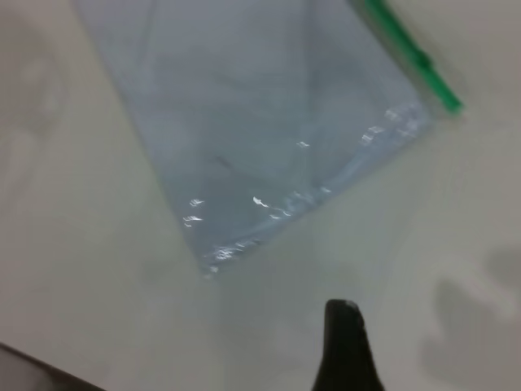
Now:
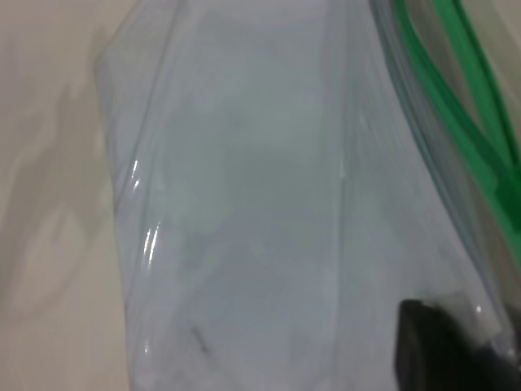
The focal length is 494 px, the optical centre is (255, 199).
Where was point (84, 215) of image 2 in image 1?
[79, 119]
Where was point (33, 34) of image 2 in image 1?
out of view
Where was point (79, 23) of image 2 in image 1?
out of view
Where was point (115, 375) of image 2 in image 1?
[139, 210]
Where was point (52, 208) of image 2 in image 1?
[35, 121]
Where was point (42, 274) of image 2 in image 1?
[34, 171]
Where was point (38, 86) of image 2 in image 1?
out of view
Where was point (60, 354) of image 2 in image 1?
[73, 218]
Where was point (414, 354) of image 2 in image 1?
on the gripper
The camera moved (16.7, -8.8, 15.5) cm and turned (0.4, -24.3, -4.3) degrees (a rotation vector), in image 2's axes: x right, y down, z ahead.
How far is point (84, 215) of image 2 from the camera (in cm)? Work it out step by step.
Same point in image 1: (79, 119)
Lens distortion: small
With the camera's turn undone = (79, 119) rotated by (-0.4, 24.3, 4.3) degrees = (301, 122)
Parallax in x = 301 - 84 = 217 px
Pixels from centre = 301 - 255 = 46 px
Depth = (focal length * move right - pixels from centre * move ahead) / parallax = (494 * 16.7 - 46 * 15.5) / 217 = (8249.8 - 713) / 217 = 7536.8 / 217 = 34.7 cm
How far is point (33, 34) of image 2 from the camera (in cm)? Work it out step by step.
Same point in image 1: out of view, so can't triangulate
Estimated depth ≈ 47.3 cm
